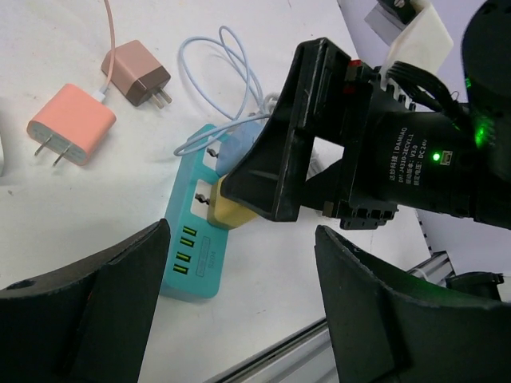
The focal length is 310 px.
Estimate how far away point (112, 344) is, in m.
0.09
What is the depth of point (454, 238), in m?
0.69
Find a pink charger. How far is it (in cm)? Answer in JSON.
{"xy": [70, 124], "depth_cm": 21.6}
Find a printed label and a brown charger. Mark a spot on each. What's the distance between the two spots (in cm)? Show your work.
Printed label: at (397, 148), depth ≈ 16.7 cm
Brown charger: at (136, 72), depth ≈ 26.8 cm
Gap in the image plane ≈ 19.6 cm
Depth gap = 26.8 - 16.7 = 10.1 cm
Total distance = sqrt(gap in the image plane^2 + depth gap^2) = sqrt(19.6^2 + 10.1^2) = 22.0 cm
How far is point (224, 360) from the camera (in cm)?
26.4
